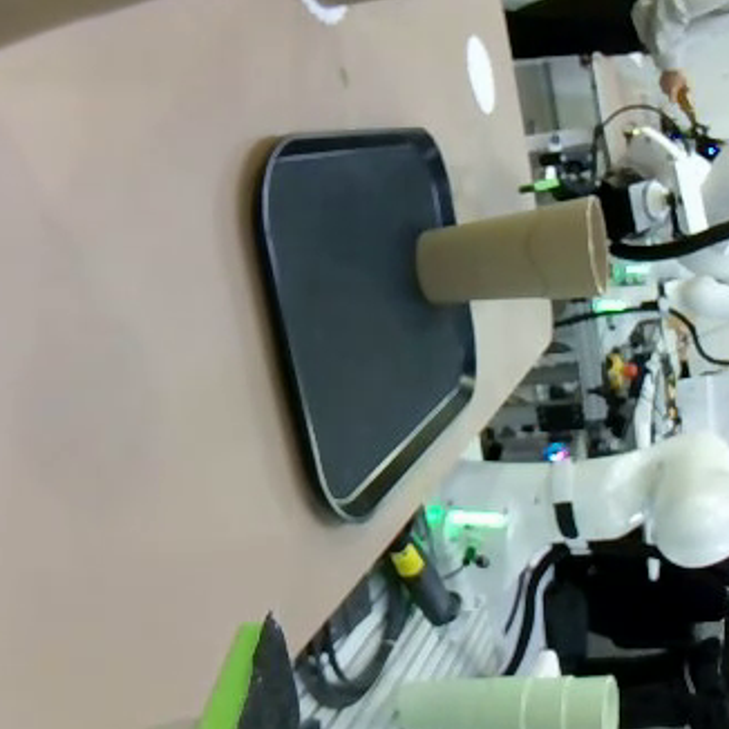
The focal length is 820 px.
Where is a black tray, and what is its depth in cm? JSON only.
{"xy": [381, 363], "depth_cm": 62.8}
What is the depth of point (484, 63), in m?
0.998
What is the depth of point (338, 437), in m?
0.549
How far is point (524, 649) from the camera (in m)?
1.208
